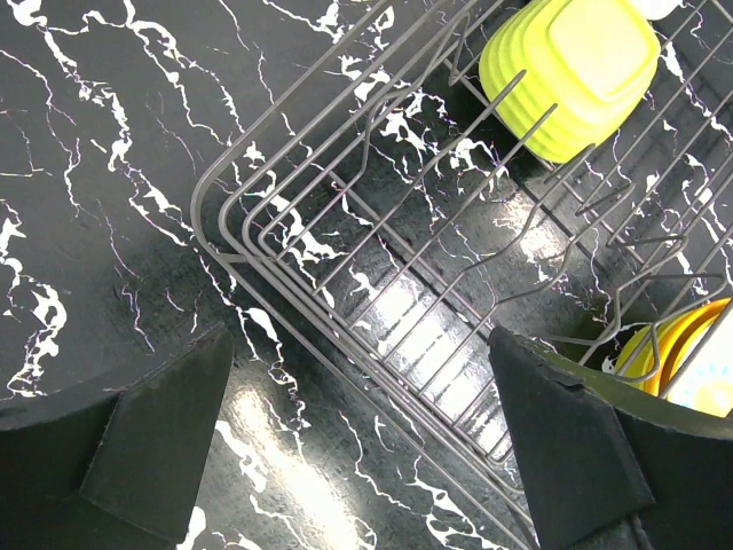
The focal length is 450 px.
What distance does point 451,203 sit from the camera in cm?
31.0

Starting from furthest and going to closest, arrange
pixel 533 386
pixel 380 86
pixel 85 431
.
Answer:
pixel 380 86, pixel 533 386, pixel 85 431

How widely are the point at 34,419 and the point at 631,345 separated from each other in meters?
0.330

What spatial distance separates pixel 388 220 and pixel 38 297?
0.220 m

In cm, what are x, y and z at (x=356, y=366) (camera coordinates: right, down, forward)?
(-0.8, 5.7, 29.3)

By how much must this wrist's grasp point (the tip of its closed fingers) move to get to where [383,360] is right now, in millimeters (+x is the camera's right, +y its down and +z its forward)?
(12, 34, 144)

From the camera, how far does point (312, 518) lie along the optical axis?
0.932 feet

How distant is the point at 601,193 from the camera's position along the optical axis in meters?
0.331

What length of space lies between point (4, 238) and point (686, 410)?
0.333m

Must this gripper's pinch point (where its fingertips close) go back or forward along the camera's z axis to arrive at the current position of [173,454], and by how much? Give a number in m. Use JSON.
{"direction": "back", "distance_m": 0.045}

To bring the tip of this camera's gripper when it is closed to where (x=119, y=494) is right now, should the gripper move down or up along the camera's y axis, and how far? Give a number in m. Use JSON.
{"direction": "down", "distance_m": 0.020}

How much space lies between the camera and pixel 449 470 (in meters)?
0.301

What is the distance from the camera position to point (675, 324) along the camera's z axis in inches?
10.30

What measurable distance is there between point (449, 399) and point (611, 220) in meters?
0.180

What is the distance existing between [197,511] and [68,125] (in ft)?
0.822

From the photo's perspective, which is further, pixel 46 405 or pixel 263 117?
pixel 263 117

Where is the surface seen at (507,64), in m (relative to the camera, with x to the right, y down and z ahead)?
(0.085, -0.130, 0.269)

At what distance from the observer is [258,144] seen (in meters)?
0.291

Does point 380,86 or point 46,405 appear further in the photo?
point 380,86

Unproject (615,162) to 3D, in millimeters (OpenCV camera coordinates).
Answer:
(187, -88, 334)

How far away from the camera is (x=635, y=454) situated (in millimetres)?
72

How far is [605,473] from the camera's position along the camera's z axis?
8.1cm

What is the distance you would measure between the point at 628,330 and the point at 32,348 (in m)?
0.398

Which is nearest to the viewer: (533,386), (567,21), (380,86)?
(533,386)

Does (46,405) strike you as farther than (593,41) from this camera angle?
No

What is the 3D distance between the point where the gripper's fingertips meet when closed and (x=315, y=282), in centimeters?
14.8

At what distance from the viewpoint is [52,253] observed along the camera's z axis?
266mm
